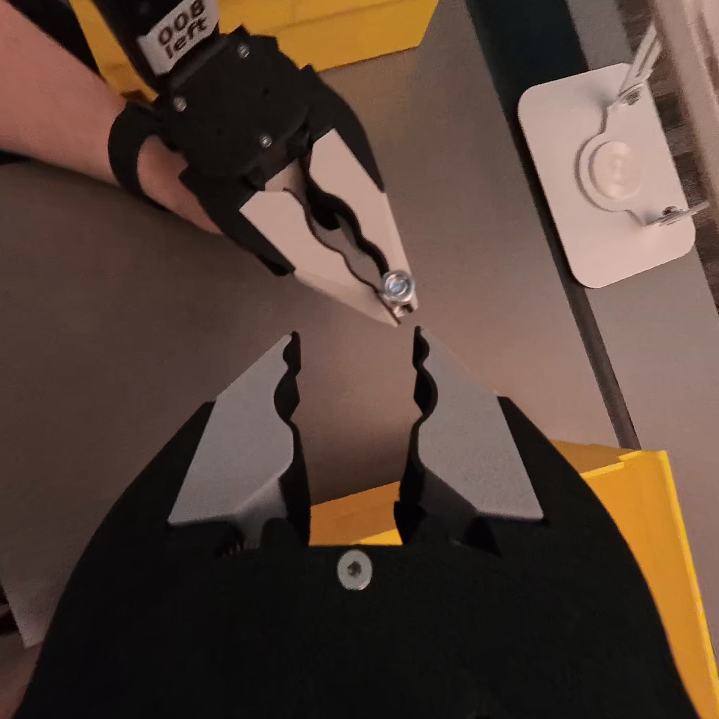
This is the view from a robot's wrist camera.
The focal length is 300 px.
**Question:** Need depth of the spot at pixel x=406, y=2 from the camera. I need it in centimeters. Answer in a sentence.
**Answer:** In camera coordinates, the spot at pixel x=406, y=2 has a depth of 25.6 cm.

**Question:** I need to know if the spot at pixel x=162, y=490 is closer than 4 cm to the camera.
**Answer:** No.

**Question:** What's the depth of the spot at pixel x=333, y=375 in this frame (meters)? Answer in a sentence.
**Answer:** The camera is separated from the spot at pixel x=333, y=375 by 0.290 m.

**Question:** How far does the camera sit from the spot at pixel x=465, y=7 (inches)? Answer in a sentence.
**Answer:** The distance from the camera to the spot at pixel x=465, y=7 is 12.5 in.

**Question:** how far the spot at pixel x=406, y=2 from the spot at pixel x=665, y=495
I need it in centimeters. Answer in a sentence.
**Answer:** The Euclidean distance from the spot at pixel x=406, y=2 to the spot at pixel x=665, y=495 measures 44.5 cm.

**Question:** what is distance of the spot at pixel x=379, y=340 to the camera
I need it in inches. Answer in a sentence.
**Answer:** The spot at pixel x=379, y=340 is at a depth of 11.7 in.

